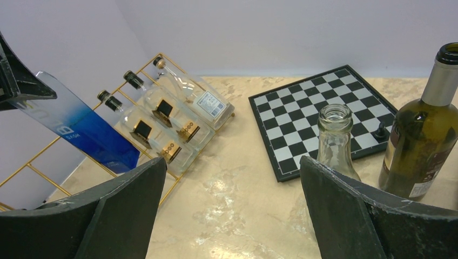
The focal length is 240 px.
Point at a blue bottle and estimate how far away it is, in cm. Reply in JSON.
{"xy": [81, 127], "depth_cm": 44.6}
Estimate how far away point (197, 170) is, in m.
0.618
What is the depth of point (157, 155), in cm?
58.0
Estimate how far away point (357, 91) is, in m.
0.611
